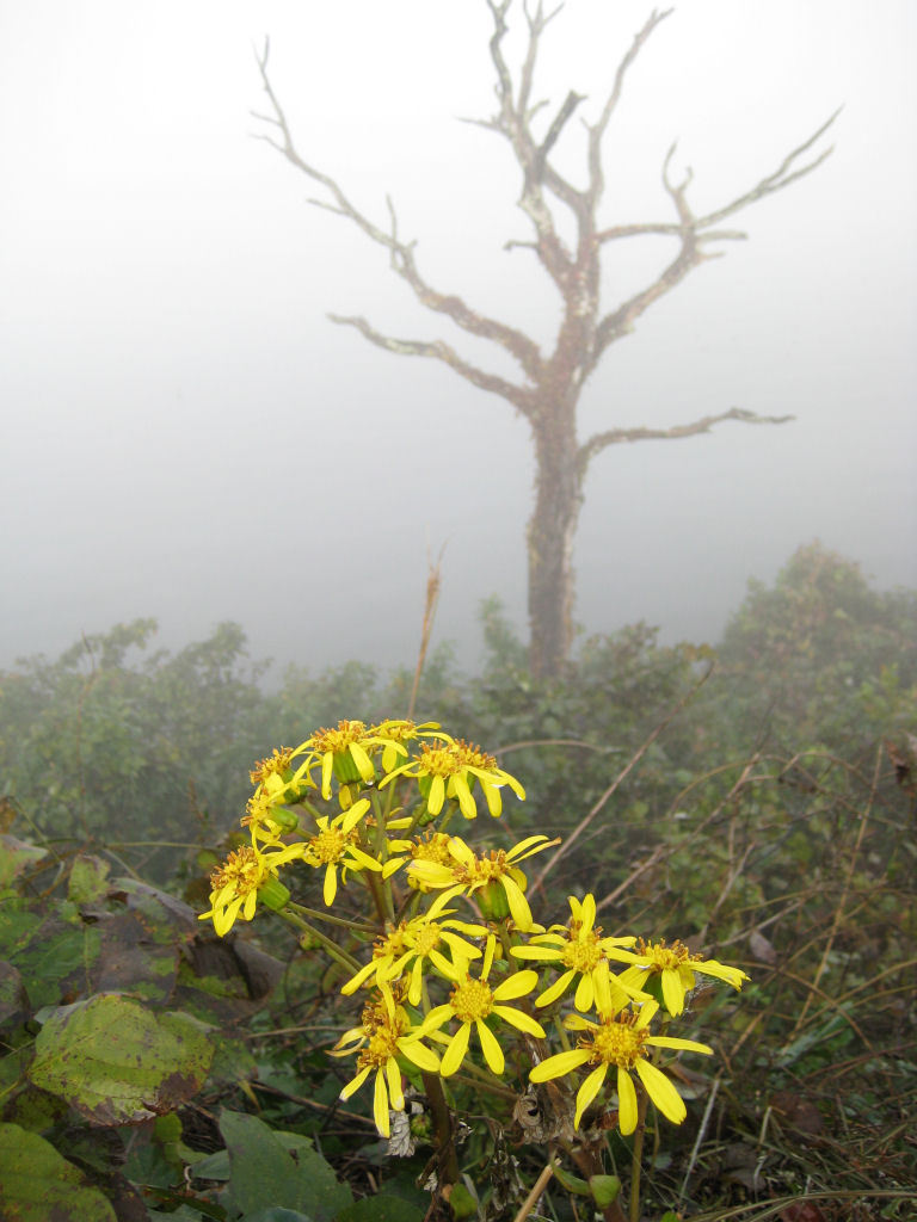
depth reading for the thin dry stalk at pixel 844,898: 688 mm.
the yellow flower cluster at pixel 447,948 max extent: 183 mm.
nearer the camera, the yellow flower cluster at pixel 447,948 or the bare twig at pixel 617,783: The yellow flower cluster.
